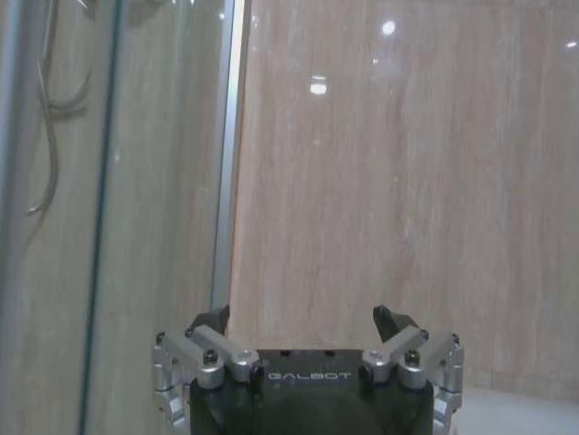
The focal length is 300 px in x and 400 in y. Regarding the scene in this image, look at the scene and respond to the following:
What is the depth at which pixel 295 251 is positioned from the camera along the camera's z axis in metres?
0.636

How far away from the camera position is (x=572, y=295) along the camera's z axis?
57.7cm

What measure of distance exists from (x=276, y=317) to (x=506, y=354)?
456 millimetres

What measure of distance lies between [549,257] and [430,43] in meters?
0.408

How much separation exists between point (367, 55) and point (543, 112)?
1.220 ft

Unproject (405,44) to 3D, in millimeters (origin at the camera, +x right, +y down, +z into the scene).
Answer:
(253, -287, 662)

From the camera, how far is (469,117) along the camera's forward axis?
24.84 inches

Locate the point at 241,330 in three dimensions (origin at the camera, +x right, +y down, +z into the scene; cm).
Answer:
(-10.2, 17.8, 62.7)

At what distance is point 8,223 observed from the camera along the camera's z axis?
21.8 cm

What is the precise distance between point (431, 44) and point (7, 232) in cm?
73.8

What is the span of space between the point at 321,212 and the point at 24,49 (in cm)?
50.1

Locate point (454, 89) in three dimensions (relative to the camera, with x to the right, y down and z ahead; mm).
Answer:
(351, -205, 640)

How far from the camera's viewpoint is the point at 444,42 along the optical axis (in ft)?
2.145

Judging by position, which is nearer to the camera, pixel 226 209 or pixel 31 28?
pixel 31 28

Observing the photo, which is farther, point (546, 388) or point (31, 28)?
point (546, 388)

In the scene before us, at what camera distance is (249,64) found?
0.692 metres

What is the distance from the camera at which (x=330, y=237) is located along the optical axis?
0.632 meters

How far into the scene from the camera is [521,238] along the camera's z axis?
59.7cm

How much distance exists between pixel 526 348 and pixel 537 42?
47.6 cm

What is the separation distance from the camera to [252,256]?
0.643 m

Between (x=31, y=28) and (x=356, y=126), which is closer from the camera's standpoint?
(x=31, y=28)
